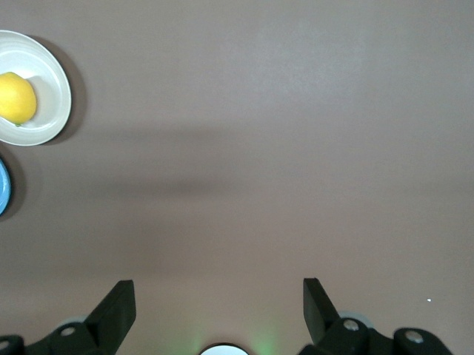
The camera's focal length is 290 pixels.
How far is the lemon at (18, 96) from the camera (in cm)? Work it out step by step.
Actual span ≈ 8.8 cm
Edge pixels: (18, 75), (18, 125)
Apparent span = 125 - 75 = 50 px
Depth = focal length * actual span / apparent span = 290 * 8.8 / 50 = 51.0 cm
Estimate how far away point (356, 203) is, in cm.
59.2
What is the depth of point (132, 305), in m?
0.14
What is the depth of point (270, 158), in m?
0.57
